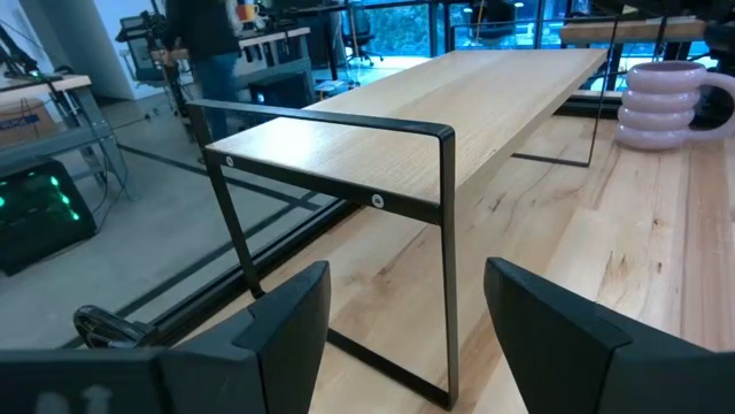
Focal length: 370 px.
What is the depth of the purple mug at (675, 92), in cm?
51.4
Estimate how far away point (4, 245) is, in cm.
201.8
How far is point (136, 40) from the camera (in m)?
3.752
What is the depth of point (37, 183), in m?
2.112
